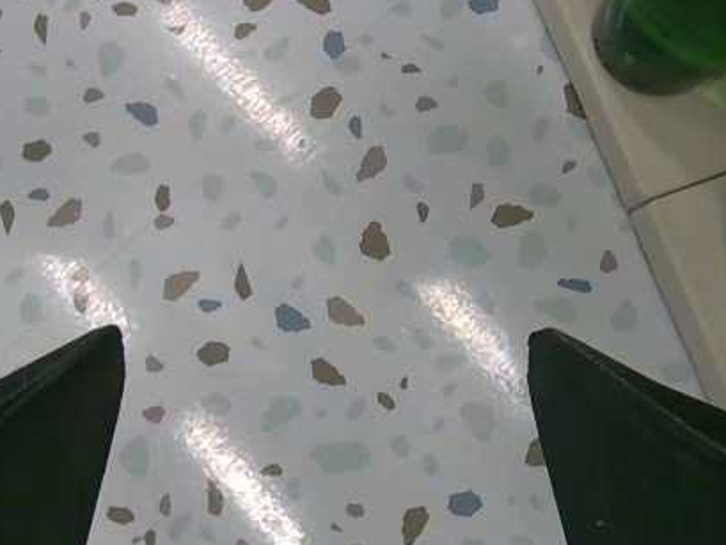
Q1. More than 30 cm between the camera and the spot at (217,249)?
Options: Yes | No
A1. Yes

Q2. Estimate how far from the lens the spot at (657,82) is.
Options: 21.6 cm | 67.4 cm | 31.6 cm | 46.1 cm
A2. 31.6 cm

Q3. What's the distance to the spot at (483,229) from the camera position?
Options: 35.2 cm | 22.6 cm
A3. 35.2 cm

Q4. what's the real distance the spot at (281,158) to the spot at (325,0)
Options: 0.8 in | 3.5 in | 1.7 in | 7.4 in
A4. 3.5 in

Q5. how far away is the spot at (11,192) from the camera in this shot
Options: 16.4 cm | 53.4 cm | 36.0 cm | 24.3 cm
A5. 36.0 cm

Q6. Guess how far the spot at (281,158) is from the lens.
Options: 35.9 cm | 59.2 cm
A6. 35.9 cm

